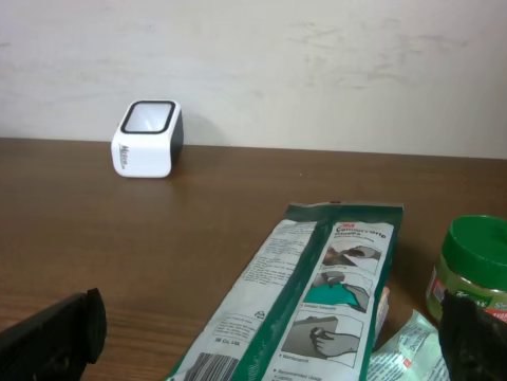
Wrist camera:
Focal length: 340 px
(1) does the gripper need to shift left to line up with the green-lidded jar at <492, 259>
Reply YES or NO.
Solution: NO
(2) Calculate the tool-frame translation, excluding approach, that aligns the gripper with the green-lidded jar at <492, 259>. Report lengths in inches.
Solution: 6.4 in right, then 2.9 in down
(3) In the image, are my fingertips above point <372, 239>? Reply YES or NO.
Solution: NO
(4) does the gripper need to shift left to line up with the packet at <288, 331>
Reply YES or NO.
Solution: NO
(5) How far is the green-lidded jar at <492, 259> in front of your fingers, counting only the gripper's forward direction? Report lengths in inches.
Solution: 5.1 in
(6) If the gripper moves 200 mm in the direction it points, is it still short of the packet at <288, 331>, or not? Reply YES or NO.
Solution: NO
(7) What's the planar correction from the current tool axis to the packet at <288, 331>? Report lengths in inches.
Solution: 0.7 in right, then 5.1 in down
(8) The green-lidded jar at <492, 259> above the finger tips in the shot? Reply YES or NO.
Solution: YES
